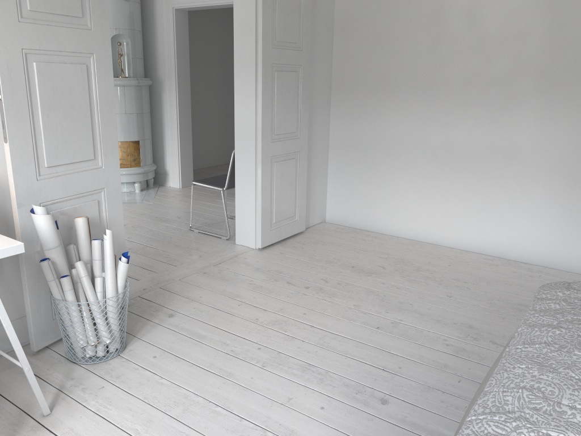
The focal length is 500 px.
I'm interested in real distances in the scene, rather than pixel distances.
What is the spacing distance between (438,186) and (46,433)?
11.3ft

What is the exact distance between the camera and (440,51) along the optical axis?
4.12 meters

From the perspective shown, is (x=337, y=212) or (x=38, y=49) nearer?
(x=38, y=49)

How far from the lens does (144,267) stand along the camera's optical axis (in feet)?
12.3

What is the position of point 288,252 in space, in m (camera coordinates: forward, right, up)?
(4.14, -0.02, -0.30)

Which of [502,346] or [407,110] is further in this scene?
[407,110]

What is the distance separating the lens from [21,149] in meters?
2.33

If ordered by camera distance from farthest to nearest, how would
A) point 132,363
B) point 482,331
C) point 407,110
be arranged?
point 407,110
point 482,331
point 132,363

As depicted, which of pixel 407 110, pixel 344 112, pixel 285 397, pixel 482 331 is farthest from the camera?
pixel 344 112

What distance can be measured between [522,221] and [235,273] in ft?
7.60

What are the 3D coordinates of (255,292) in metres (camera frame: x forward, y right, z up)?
(3.36, -0.23, -0.51)

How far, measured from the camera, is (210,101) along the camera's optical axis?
7.71 m

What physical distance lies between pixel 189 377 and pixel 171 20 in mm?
4721

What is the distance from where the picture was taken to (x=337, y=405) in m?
2.22

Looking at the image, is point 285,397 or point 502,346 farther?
point 502,346

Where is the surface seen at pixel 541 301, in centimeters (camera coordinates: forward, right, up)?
(197, 98, -33)

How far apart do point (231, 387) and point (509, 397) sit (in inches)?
53.2

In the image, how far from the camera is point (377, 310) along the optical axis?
313cm

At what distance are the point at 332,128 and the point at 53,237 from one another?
3.03 metres

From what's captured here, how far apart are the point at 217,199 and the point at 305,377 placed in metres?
3.70

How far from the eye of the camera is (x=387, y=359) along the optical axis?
2597 millimetres

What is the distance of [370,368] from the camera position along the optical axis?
2.51 meters

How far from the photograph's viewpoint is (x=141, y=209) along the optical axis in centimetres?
535
